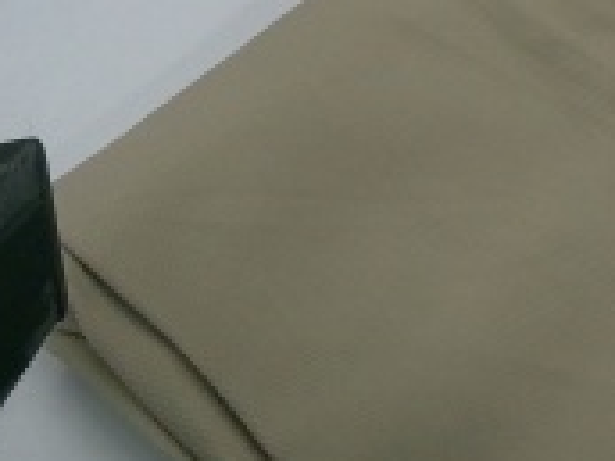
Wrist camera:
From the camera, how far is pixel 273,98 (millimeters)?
183mm.

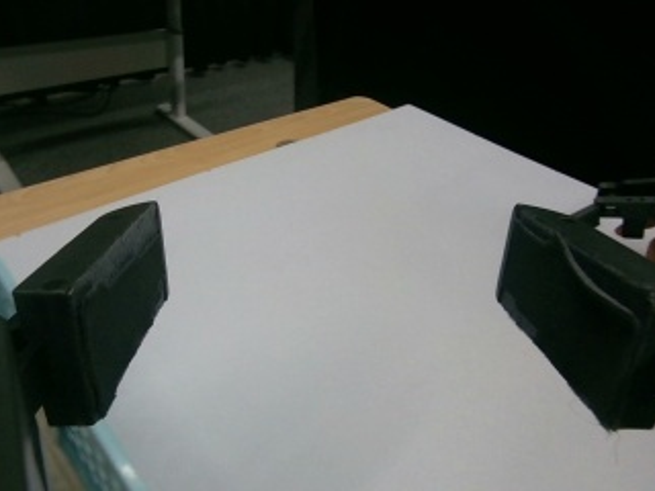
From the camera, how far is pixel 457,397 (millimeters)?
324mm.

